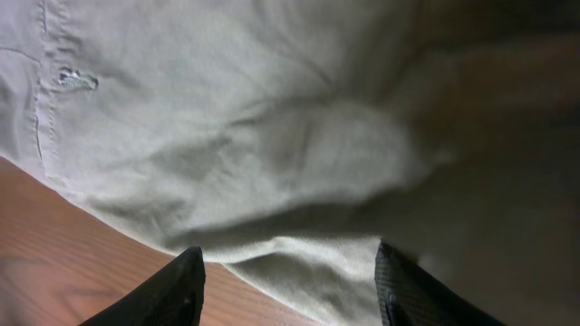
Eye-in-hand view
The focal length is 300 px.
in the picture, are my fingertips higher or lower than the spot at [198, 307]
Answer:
Higher
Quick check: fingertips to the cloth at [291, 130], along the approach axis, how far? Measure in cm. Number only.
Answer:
4.4
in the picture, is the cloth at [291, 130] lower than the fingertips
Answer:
No
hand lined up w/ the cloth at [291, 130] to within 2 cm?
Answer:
No
